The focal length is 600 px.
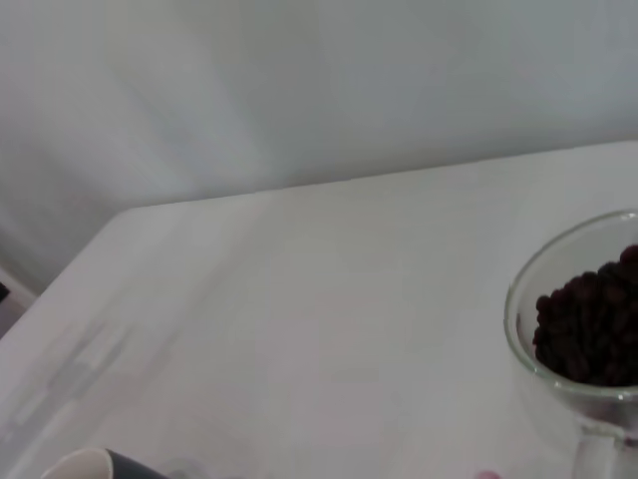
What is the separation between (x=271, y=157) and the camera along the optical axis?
0.635 m

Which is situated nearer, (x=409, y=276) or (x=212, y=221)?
(x=409, y=276)

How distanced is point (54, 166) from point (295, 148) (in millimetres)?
458

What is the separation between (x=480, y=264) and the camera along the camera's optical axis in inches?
16.67

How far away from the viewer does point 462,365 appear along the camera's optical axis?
370 mm

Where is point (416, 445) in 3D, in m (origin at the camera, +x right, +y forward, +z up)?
(0.052, 0.347, -0.117)

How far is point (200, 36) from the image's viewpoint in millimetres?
538

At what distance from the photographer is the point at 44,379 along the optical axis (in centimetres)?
65.8

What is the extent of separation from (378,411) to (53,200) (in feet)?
2.560

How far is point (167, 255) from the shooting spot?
2.340 feet

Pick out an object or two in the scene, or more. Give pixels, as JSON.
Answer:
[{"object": "glass", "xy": [558, 330]}]

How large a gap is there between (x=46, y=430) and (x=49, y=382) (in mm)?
79

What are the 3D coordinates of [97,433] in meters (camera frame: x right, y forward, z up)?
(-0.198, 0.528, -0.167)

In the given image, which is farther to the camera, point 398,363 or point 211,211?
point 211,211

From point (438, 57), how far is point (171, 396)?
34.3 centimetres

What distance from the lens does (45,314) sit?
2.601 feet

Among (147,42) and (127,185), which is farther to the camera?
(127,185)

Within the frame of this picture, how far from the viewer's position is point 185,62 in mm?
575
